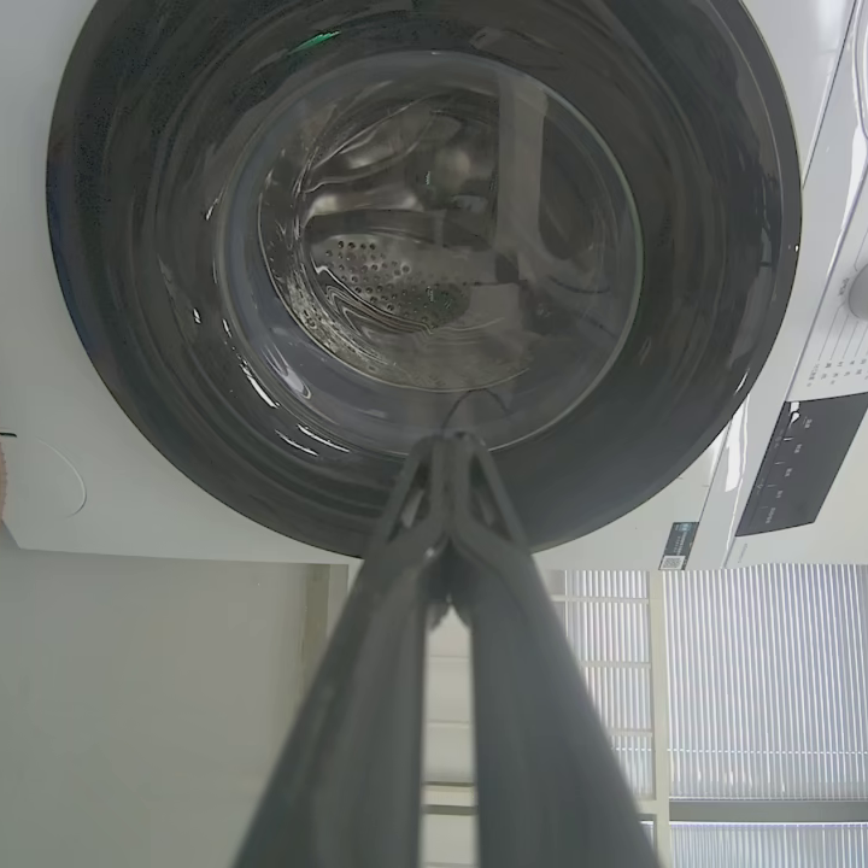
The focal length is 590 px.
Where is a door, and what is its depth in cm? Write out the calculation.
Location: (170, 362)
Edges: (59, 278), (793, 278)
Apparent span = 793 − 59 = 734 px
Actual span ≈ 49.0 cm
Distance from the camera = focal length × actual span ÷ apparent span = 590 × 49.0 ÷ 734 = 39.4 cm
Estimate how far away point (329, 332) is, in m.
0.507
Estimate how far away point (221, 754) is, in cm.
118.5
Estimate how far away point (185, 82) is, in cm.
34.1
